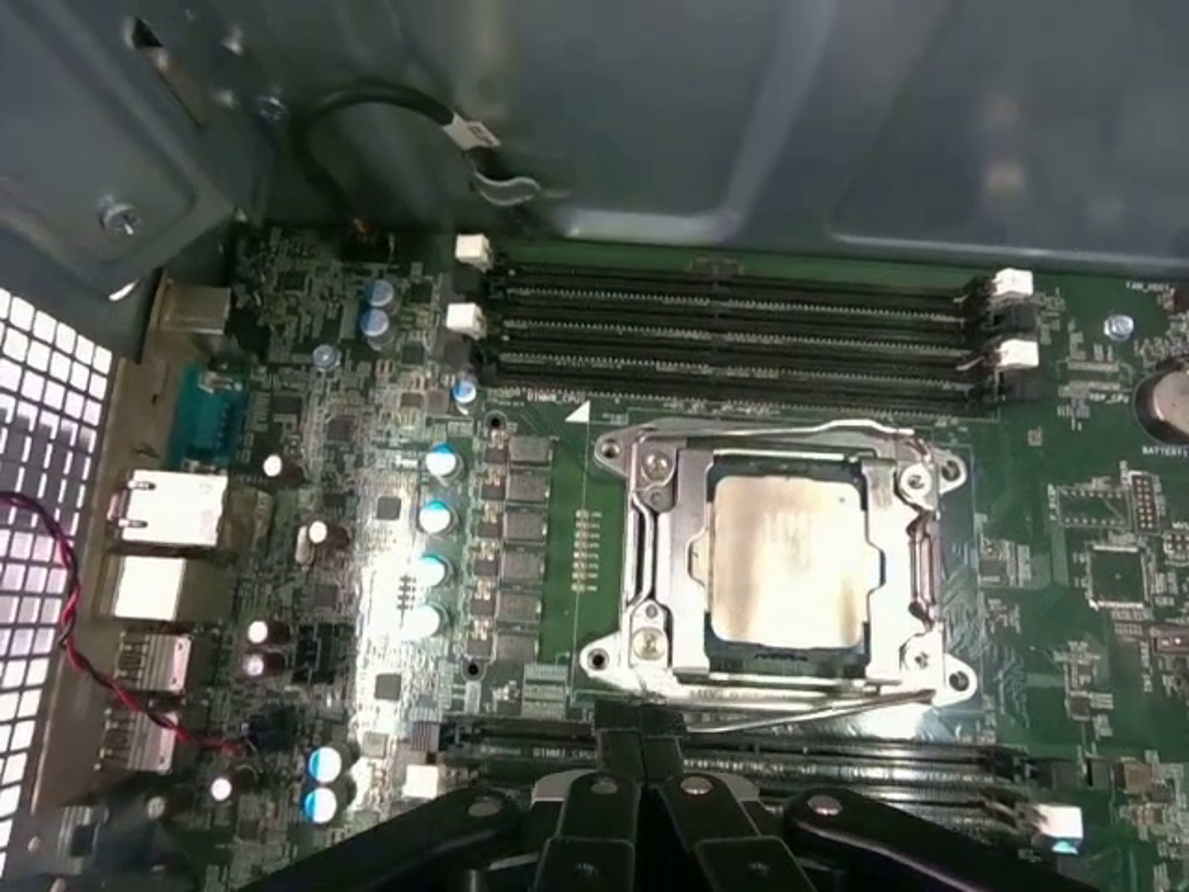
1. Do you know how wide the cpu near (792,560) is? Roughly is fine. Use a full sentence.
The physical width of the cpu near (792,560) comes out to 4 centimeters.
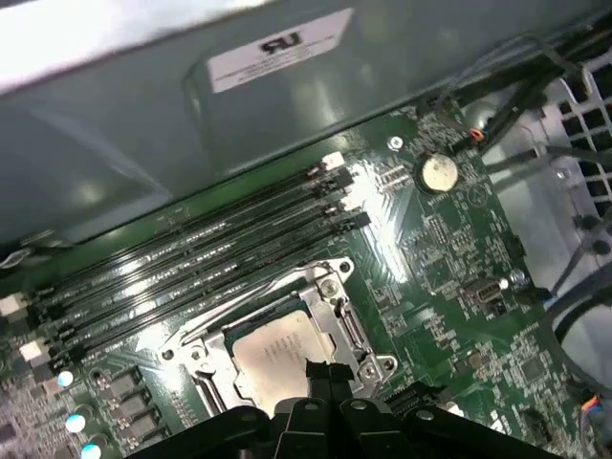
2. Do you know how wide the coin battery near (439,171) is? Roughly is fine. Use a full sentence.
The physical width of the coin battery near (439,171) comes out to 2 centimeters.
